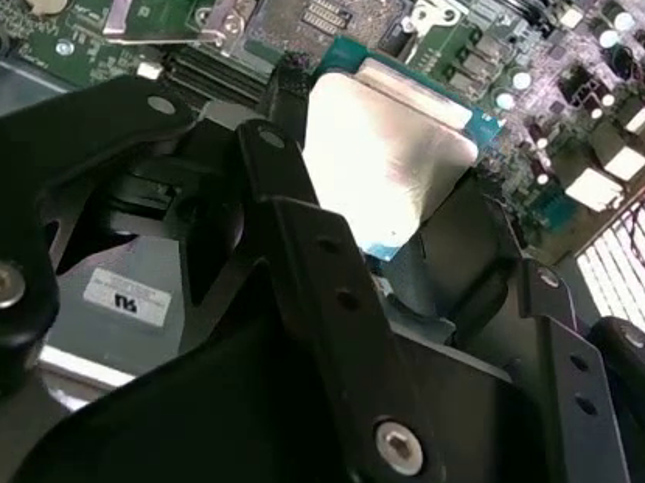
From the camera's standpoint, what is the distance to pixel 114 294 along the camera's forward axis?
0.749 ft

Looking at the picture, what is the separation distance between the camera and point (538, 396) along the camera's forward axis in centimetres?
8.5

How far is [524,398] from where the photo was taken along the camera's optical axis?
8.9cm

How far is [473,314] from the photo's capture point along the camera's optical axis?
12.7 centimetres

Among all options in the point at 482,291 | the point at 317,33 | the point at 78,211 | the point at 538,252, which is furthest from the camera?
the point at 538,252

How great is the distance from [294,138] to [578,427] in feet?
0.213

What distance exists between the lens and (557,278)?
12.2 centimetres

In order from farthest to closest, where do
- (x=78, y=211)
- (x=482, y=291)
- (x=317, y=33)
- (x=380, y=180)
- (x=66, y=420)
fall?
(x=317, y=33), (x=380, y=180), (x=482, y=291), (x=78, y=211), (x=66, y=420)

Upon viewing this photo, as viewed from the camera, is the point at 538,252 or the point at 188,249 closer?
the point at 188,249

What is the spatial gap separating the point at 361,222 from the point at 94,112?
0.270 ft

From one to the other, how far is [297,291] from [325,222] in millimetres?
16

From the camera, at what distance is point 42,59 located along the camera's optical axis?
287 mm

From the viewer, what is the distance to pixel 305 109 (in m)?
0.126

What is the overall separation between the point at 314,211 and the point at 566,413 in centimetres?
4.3

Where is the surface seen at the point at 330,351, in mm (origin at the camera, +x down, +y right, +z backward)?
(12, 1, -69)

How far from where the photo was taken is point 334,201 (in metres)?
0.154

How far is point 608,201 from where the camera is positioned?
0.962ft

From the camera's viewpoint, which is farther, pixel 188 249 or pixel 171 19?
pixel 171 19

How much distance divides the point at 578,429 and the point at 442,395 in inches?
0.69

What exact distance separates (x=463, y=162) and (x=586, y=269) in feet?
0.598

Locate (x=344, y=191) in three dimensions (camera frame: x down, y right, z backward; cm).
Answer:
(-1.2, 0.5, -15.3)

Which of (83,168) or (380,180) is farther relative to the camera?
(380,180)

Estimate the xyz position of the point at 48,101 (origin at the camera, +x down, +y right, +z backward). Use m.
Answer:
(-0.020, -0.040, -0.089)
